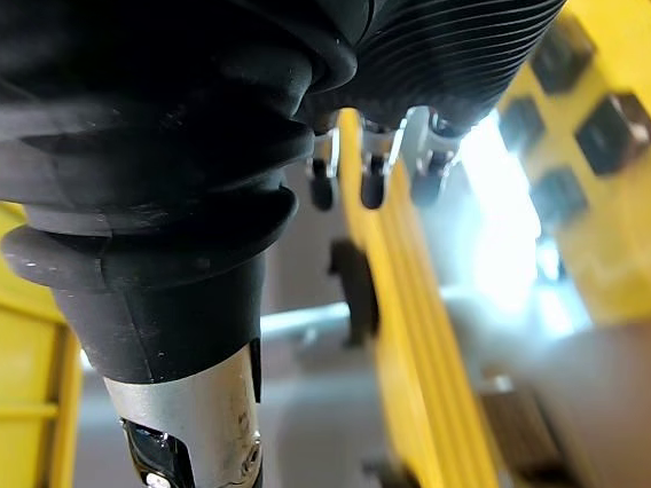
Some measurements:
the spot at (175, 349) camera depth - 7 centimeters.
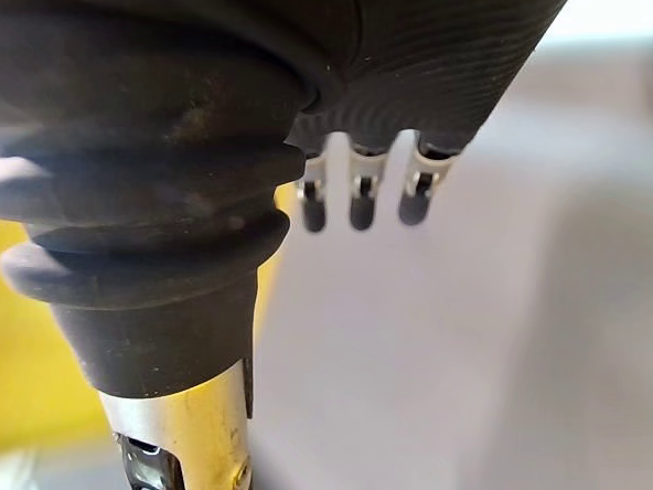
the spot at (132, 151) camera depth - 5 centimeters.
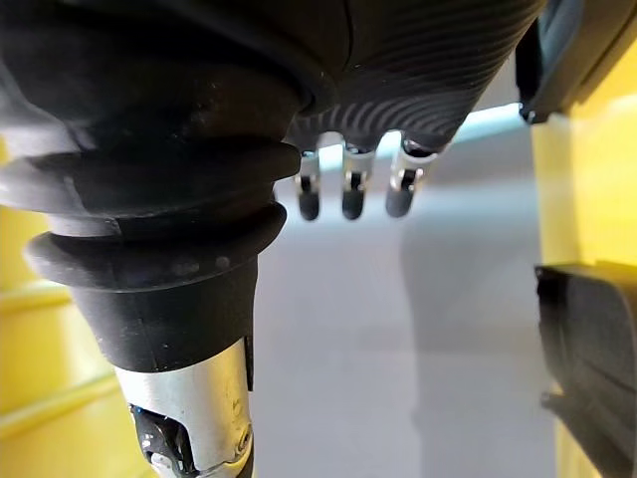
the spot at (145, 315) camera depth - 7 centimeters.
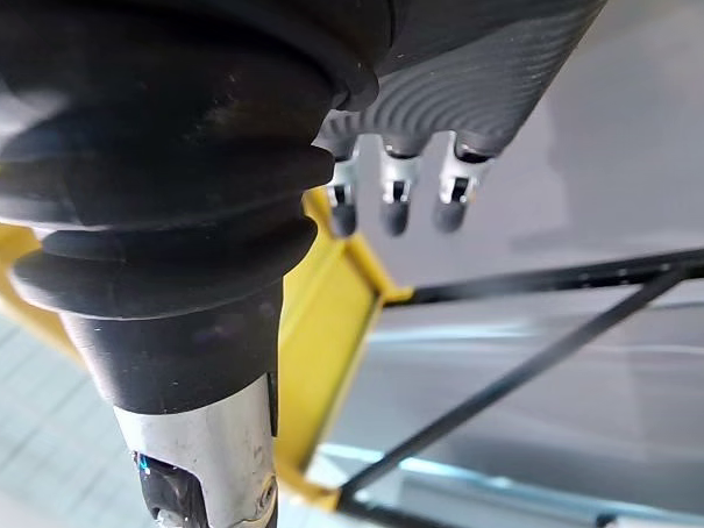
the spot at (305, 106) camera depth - 6 centimeters.
